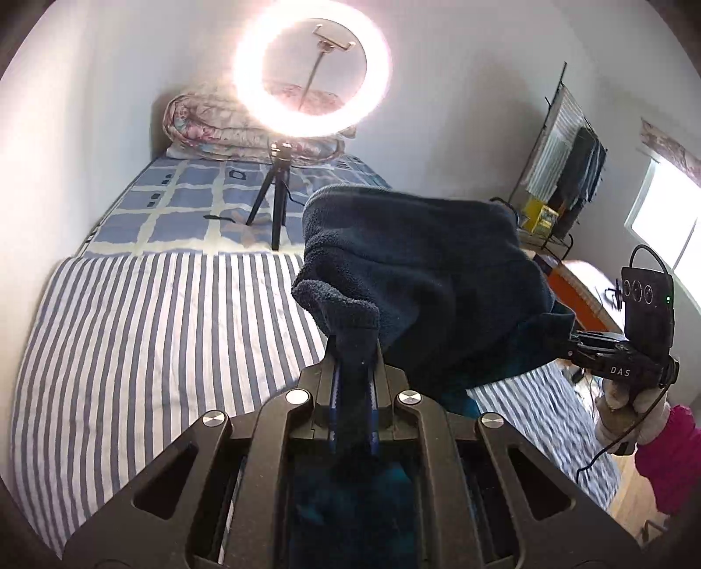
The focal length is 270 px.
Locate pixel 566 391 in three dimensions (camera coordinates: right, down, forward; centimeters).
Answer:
(48.4, 26.0, 41.9)

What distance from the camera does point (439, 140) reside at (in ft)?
5.45

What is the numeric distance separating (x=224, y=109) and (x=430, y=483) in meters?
1.06

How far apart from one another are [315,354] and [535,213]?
2400 mm

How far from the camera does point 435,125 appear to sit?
1578 mm

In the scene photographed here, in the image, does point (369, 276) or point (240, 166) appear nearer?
point (369, 276)

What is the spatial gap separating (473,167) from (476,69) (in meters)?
0.82

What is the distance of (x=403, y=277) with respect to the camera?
0.14 meters

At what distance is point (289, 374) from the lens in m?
0.31

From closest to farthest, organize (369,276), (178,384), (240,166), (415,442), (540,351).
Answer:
(415,442), (369,276), (540,351), (178,384), (240,166)

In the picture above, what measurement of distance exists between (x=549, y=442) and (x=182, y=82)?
168.5cm

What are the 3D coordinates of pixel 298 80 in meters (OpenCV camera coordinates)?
(-0.285, -1.032, 1.117)

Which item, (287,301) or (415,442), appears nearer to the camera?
(415,442)

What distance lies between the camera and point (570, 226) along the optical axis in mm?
2018

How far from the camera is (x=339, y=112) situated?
1.345ft

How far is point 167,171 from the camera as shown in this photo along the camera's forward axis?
68.7 centimetres

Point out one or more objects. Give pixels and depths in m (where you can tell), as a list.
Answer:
- dark navy fleece garment [430,280]
- tripod [311,75]
- striped bed cover [154,350]: 0.260 m
- blue checked sheet [184,197]: 0.585 m

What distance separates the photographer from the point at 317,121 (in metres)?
0.41
